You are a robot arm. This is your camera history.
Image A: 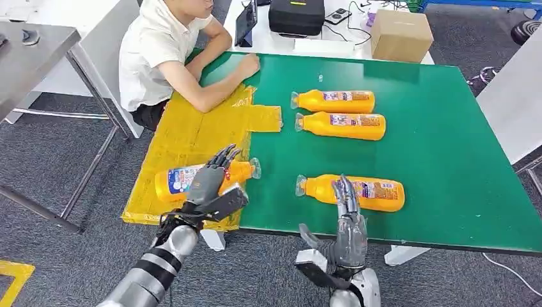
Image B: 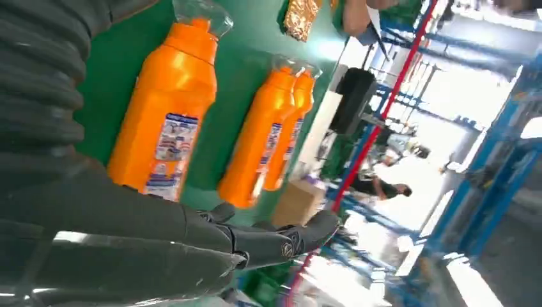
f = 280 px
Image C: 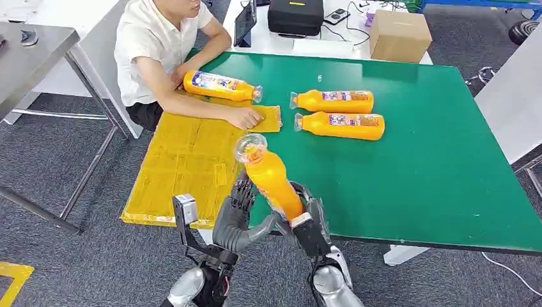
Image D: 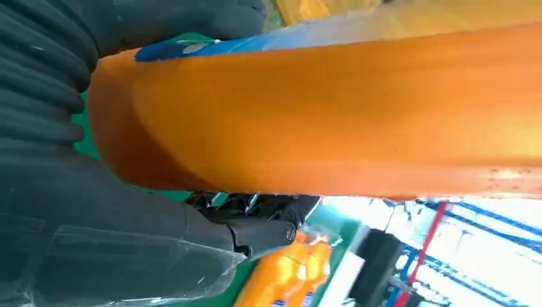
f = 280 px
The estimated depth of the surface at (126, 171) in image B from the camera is 0.299 m.
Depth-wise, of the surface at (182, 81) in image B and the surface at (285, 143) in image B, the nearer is the surface at (182, 81) in image B.
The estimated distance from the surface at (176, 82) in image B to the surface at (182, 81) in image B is 0.005 m.
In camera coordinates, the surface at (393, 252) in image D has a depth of 0.977 m.
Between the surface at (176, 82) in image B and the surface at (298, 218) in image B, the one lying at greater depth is the surface at (298, 218) in image B.
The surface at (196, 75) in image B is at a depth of 0.294 m.
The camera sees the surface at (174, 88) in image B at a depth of 0.289 m.
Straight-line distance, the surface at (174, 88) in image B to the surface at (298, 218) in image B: 0.814 m.
